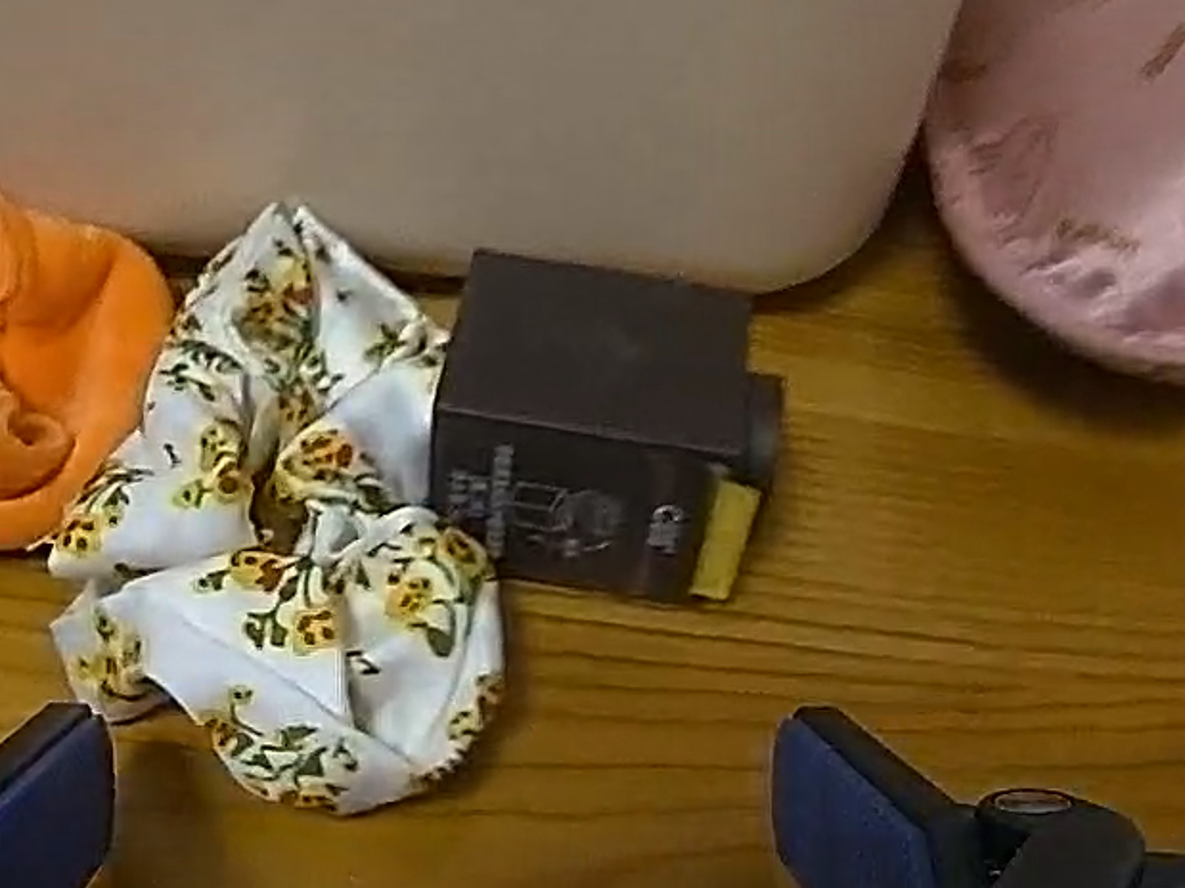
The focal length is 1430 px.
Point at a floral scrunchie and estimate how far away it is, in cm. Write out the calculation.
Position in the image: (311, 573)
Edges: (135, 423), (507, 637)
Span in the image = sqrt((507 - 135)**2 + (637 - 423)**2) = 429 px
Actual span ~ 5.5 cm
Depth = focal length * actual span / span in the image = 1430 * 5.5 / 429 = 18.3 cm
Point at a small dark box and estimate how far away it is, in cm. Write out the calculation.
Position in the image: (598, 448)
Edges: (436, 404), (776, 460)
Span in the image = sqrt((776 - 436)**2 + (460 - 404)**2) = 345 px
Actual span ~ 4.4 cm
Depth = focal length * actual span / span in the image = 1430 * 4.4 / 345 = 18.2 cm
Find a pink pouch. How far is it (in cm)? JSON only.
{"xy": [1162, 113], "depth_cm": 20.6}
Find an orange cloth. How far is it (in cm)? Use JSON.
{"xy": [14, 381], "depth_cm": 19.7}
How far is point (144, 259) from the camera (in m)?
0.211
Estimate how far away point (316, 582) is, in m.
0.169
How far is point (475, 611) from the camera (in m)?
0.172
